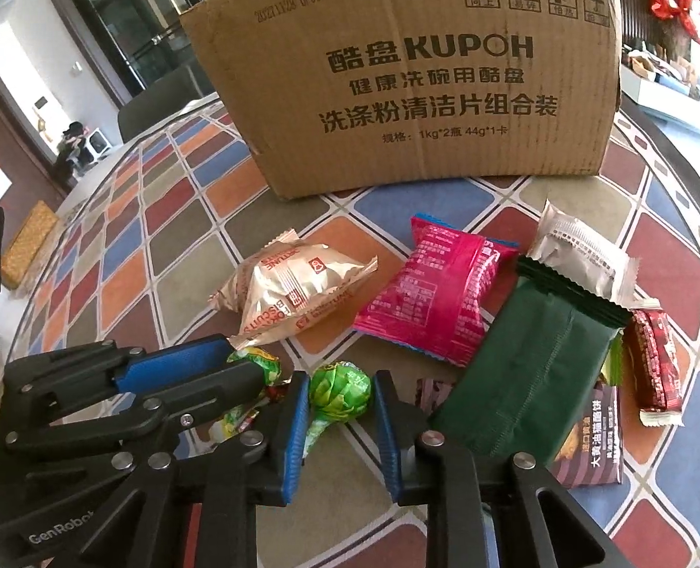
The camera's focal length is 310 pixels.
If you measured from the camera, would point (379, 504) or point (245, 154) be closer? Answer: point (379, 504)
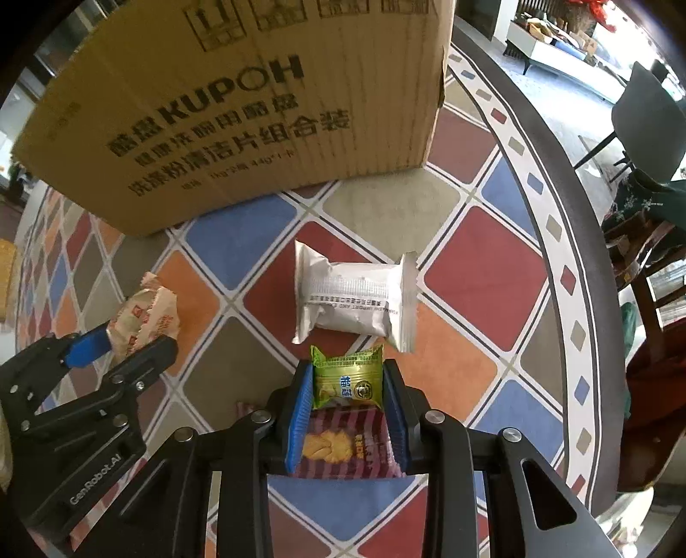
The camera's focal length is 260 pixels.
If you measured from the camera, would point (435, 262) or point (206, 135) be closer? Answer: point (206, 135)
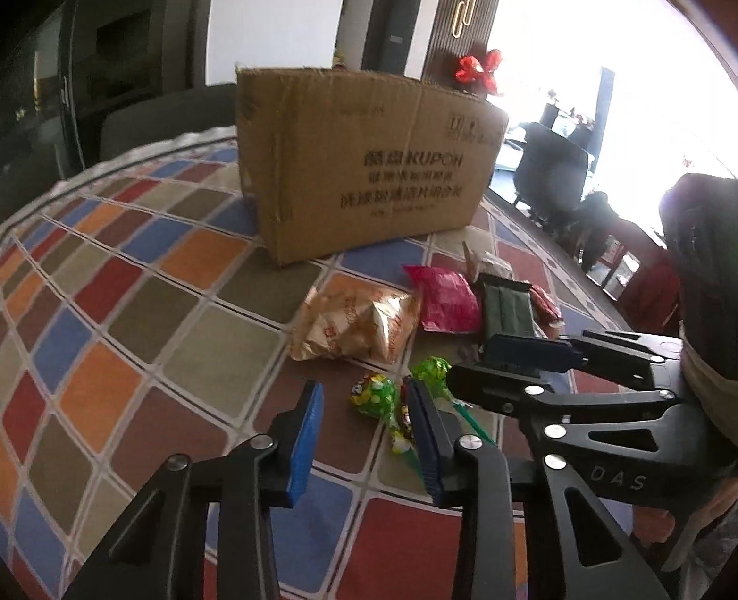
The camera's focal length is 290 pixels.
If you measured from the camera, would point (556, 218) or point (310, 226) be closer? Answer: point (310, 226)
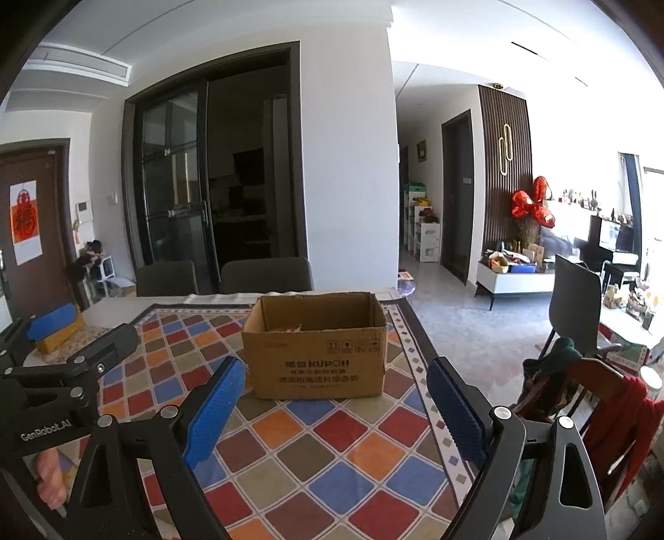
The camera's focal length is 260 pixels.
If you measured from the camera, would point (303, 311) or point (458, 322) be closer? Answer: point (303, 311)
